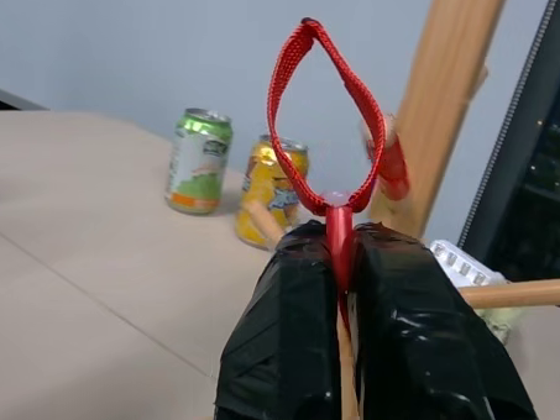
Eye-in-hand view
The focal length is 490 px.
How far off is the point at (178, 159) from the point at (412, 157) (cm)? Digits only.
40.1
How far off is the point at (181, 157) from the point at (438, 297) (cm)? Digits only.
47.8
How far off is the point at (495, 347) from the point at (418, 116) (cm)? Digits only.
10.6
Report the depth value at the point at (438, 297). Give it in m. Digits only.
0.068
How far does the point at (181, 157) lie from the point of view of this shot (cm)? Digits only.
52.4
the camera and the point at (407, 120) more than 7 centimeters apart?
yep
